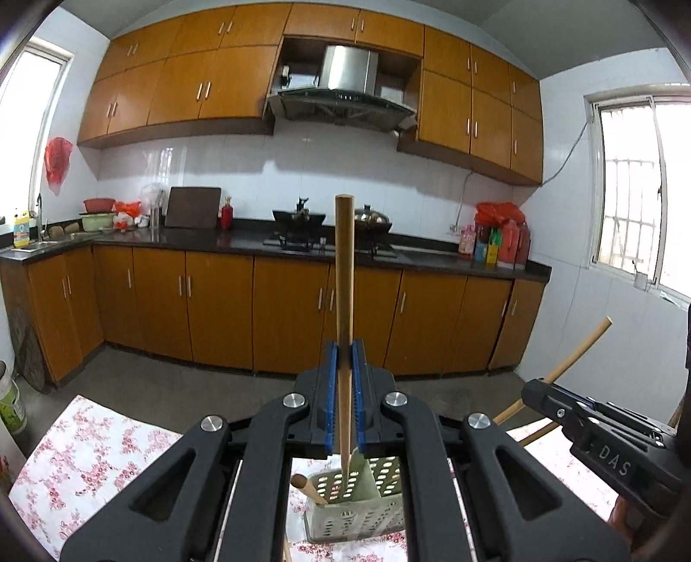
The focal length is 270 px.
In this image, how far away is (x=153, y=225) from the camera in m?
1.497

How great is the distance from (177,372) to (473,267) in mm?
1895

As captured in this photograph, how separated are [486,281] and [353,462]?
4.789 ft

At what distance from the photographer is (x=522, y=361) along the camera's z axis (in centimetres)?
163.9

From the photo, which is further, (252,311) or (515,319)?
(515,319)

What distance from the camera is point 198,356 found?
1326 millimetres

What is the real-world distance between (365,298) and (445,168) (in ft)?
3.960

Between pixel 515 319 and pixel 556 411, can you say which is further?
pixel 515 319

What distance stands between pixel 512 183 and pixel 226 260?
85.79 inches

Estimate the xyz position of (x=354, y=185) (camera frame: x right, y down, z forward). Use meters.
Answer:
(0.065, -0.643, 1.723)

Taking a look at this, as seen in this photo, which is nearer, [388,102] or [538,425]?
[538,425]

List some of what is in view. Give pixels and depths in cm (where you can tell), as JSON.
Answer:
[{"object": "tabletop", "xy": [99, 454]}, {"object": "wooden chopstick", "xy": [344, 277], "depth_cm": 10.1}, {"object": "pale green perforated holder", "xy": [358, 506], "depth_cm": 16.2}]

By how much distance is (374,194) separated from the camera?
5.755 feet

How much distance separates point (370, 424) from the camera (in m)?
0.072

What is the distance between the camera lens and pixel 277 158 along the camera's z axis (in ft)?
5.295

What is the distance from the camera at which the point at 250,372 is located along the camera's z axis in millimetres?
1435

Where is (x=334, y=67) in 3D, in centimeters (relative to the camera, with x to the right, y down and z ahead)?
(-6.2, -128.1, 122.1)

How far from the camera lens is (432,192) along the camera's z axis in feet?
5.896
